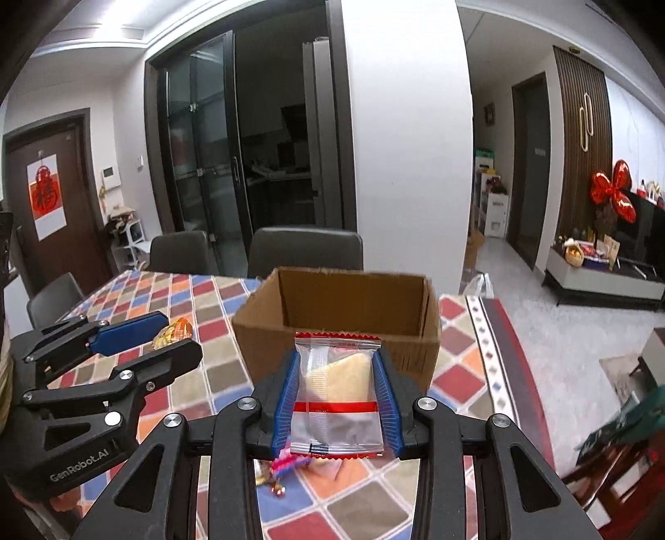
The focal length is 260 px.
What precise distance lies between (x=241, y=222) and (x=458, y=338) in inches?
60.55

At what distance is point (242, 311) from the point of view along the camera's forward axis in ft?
0.971

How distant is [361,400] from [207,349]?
1.461 ft

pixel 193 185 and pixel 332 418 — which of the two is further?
pixel 193 185

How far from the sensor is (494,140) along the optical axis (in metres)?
2.785

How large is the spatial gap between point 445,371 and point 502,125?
3.729m

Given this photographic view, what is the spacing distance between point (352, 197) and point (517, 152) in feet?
8.392

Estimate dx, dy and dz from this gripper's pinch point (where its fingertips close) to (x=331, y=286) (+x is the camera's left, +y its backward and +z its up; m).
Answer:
(0.009, -0.260, 0.036)

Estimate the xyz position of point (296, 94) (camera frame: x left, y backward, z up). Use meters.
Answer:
(0.266, -1.330, 1.263)

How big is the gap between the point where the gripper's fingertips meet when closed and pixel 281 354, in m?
0.168

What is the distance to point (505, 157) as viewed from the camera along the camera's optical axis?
100.20 inches

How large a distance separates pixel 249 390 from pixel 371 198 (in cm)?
111.3

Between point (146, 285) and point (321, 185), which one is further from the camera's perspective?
point (321, 185)

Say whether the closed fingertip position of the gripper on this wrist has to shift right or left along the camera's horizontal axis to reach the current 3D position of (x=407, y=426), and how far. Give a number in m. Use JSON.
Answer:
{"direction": "right", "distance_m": 0.020}

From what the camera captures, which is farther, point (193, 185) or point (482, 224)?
point (482, 224)

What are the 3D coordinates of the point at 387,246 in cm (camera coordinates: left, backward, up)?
(-27.6, -135.6, 21.7)

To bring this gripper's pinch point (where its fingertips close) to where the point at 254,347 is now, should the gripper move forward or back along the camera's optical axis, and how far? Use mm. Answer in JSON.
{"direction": "forward", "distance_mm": 154}

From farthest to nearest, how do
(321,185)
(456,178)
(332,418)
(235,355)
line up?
(321,185)
(456,178)
(235,355)
(332,418)

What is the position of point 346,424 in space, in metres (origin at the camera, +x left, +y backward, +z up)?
(-0.004, -0.100, -0.060)

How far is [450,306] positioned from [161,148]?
7.023 ft

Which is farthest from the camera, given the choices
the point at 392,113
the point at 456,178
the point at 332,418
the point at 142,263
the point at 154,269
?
the point at 142,263

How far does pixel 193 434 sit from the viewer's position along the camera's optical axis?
0.060m

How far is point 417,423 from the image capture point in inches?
2.71

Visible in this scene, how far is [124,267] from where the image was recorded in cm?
171.0

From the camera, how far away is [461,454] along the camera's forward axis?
0.050 meters

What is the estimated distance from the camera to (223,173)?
4.817 ft

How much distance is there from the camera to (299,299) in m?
0.412
